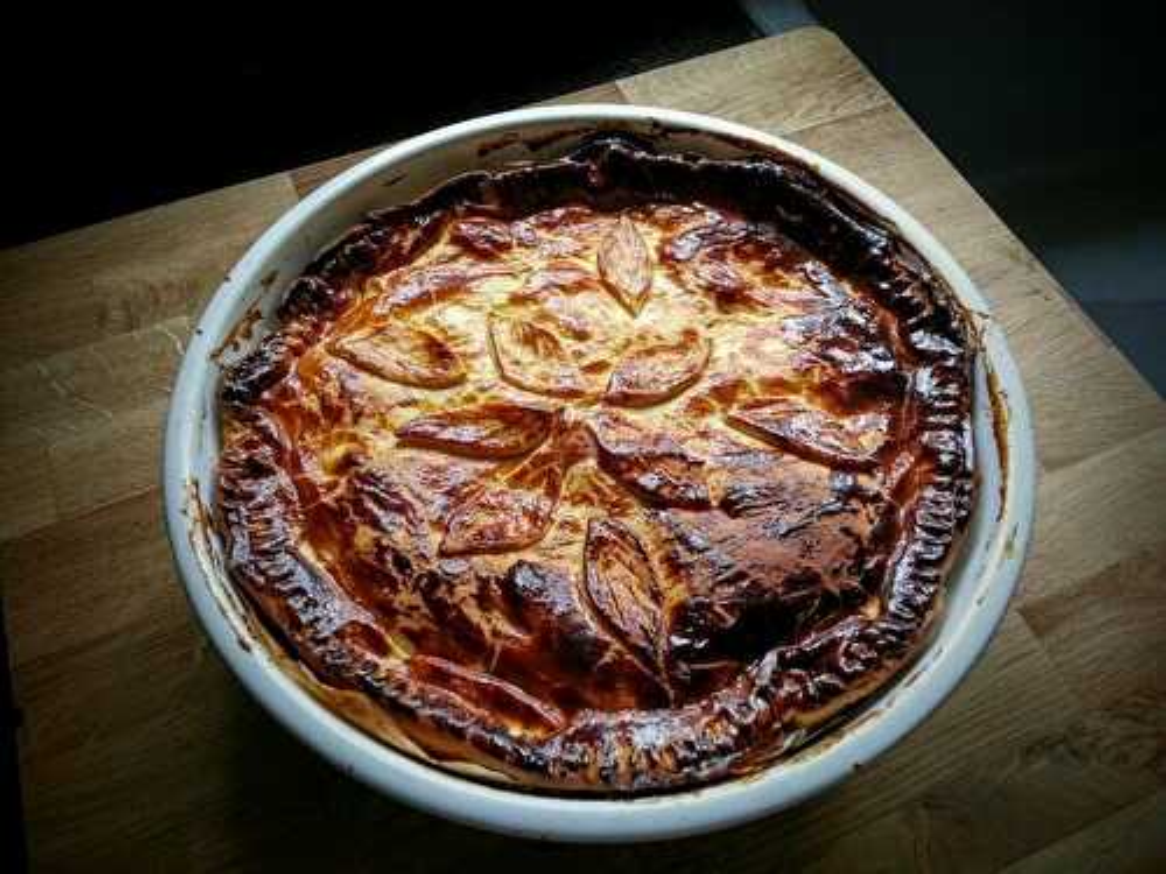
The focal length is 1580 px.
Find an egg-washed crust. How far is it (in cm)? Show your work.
Pixel: (602, 464)
Endpoints: (218, 520), (966, 409)
Span in the image = √((966 − 218)² + (520 − 409)²) = 756 px
Actual span ≈ 24.9 cm
Depth = focal length × actual span ÷ span in the image = 1580 × 24.9 ÷ 756 = 52.0 cm
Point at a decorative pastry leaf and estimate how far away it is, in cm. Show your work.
Pixel: (815, 432)
Endpoints: (728, 416), (880, 446)
Span in the image = √((880 − 728)² + (446 − 416)²) = 155 px
Actual span ≈ 5.1 cm
Depth = focal length × actual span ÷ span in the image = 1580 × 5.1 ÷ 155 = 52.0 cm
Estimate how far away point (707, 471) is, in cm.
51.5
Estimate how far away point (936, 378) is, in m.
0.536
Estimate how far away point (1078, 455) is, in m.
0.590
